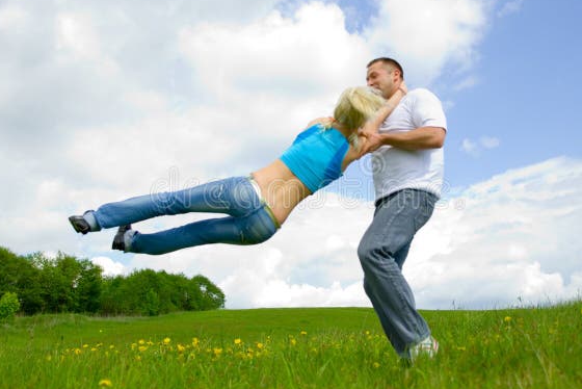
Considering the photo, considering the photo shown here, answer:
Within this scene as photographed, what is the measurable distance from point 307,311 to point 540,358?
3828cm

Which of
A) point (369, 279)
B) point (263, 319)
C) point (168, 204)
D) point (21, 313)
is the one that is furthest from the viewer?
point (21, 313)

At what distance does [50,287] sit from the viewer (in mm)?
65471

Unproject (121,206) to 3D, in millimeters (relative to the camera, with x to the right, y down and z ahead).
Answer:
(-1863, 128, 6132)

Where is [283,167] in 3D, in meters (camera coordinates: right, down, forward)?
(-0.08, -0.29, 6.01)

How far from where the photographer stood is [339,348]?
21.5 feet

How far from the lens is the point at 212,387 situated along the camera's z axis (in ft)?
14.5

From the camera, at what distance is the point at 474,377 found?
3.98m

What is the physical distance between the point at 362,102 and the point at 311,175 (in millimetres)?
948

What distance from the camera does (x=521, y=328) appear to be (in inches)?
250

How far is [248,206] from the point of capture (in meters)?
5.80

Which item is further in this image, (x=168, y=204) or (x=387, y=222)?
(x=168, y=204)

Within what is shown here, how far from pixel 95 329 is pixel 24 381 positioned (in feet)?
119

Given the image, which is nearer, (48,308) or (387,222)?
(387,222)

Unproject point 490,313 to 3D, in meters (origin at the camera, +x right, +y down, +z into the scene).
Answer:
(3.28, 1.96, 9.05)

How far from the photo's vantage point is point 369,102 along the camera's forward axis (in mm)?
5722

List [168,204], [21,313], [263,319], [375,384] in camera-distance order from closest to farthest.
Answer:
1. [375,384]
2. [168,204]
3. [263,319]
4. [21,313]

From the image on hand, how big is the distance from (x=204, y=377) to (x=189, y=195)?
190cm

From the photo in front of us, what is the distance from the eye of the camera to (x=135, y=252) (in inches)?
252

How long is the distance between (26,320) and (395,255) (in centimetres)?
4999

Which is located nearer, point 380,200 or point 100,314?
point 380,200

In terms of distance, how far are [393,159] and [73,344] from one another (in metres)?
7.71

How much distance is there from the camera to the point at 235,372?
528 cm
